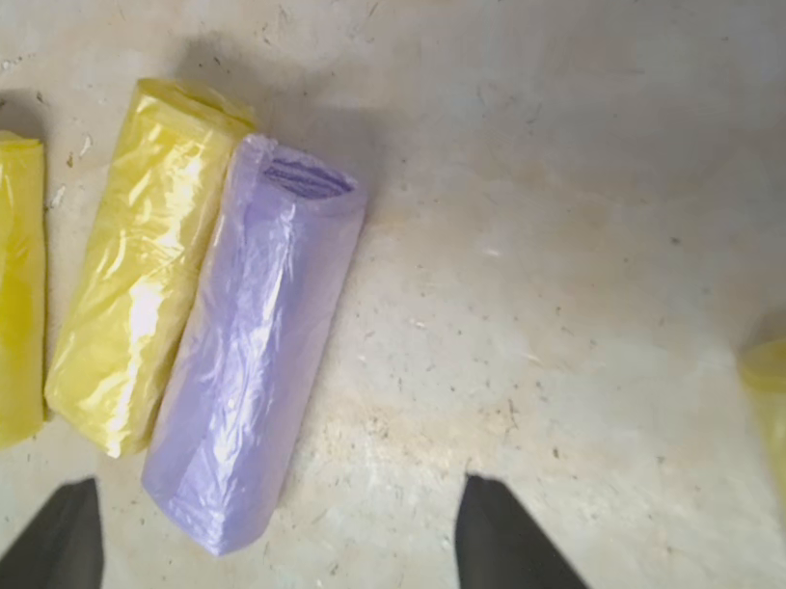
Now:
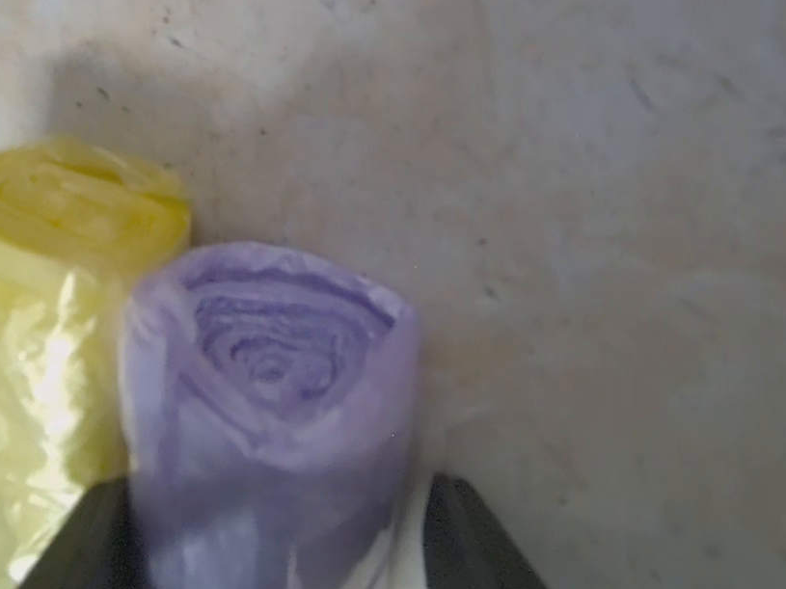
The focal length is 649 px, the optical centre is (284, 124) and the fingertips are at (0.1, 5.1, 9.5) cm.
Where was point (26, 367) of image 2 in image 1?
[174, 174]
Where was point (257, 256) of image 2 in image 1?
[290, 155]
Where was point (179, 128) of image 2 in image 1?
[258, 85]
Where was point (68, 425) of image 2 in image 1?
[187, 210]
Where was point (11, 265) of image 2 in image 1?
[180, 122]
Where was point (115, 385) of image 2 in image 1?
[221, 189]
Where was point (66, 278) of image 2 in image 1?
[208, 132]
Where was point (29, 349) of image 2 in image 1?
[179, 164]
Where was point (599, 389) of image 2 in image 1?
[445, 236]
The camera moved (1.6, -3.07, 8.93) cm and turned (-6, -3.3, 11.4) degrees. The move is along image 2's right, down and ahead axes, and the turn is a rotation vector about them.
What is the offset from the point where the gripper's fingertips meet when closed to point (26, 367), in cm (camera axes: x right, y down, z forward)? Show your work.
Match in image 1: (174, 174)
Lens distortion: small
Without the rotation = (174, 174) rotated by (6, 3.3, -11.4) degrees = (217, 123)
Parallax in y = 123 - 367 = -244 px
Pixels from centre = 123 - 124 = -1 px
Depth = (focal length * move down - pixels from centre * move ahead) / parallax = (649 * (-3.07) - (-1) * 8.93) / (-244) = (-1992.43 - (-8.93)) / (-244) = -1983.5 / (-244) = 8.1 cm
Right of the camera ≈ -3.2 cm
Down from the camera ≈ 2.8 cm
From the fingertips = (right, down, depth) - fingertips = (-3.2, 2.8, 8.1) - (0.1, 5.1, 9.5) = (-3.3, -2.3, -1.4) cm
Between the fingers? no
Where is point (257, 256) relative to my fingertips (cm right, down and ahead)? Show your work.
Match in image 1: (290, 155)
Lens distortion: small
Without the rotation = (290, 155) rotated by (6, 3.3, -11.4) degrees = (327, 82)
Parallax in y = 82 - 256 = -174 px
Pixels from centre = 82 - 124 = -42 px
Depth = (focal length * move down - pixels from centre * move ahead) / parallax = (649 * (-3.07) - (-42) * 8.93) / (-174) = (-1992.43 - (-375.06)) / (-174) = -1617.37 / (-174) = 9.3 cm
Right of the camera = (x - centre x) * depth / focal length = (257 - 284) * 9.3 / 649 = -0.4 cm
Down from the camera = (y - centre y) * depth / focal length = (256 - 124) * 9.3 / 649 = 1.9 cm
From the fingertips = (right, down, depth) - fingertips = (-0.4, 1.9, 9.3) - (0.1, 5.1, 9.5) = (-0.5, -3.2, -0.2) cm
Between the fingers? no
